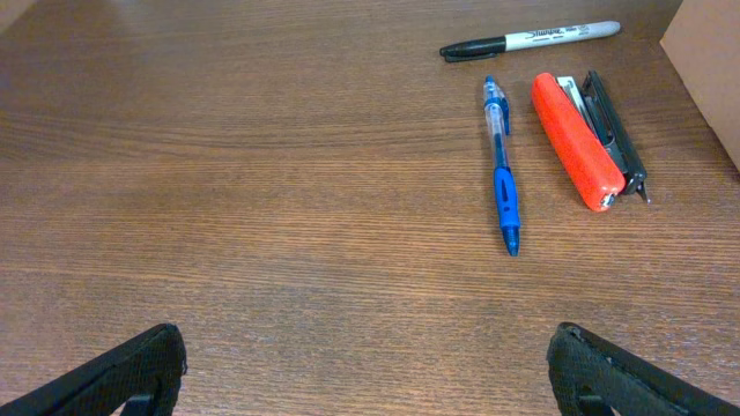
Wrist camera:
Looking down the gripper's axis, the fingertips are behind the marker at (481, 47) by 25.1 centimetres.
In this image, the marker at (481, 47) sits on the gripper's right.
In the left-right direction, the blue pen at (497, 104) is displaced from the claw by 8.8 centimetres right.
From where the picture was taken, the blue pen at (497, 104) is about 26.0 centimetres away.
